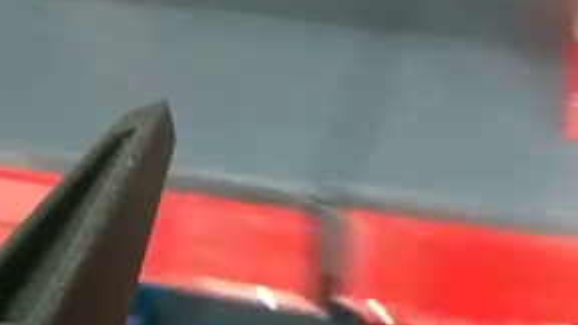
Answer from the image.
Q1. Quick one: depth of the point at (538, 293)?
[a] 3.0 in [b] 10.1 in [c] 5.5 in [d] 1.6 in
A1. [b] 10.1 in

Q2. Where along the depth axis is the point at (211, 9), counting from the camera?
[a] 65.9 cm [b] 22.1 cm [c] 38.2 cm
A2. [c] 38.2 cm

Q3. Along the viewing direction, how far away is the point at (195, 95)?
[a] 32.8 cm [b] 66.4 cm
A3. [a] 32.8 cm

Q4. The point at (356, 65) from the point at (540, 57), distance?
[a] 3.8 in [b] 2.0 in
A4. [a] 3.8 in

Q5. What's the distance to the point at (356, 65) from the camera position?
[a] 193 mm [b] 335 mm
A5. [b] 335 mm

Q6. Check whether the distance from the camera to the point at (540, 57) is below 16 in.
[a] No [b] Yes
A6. [b] Yes

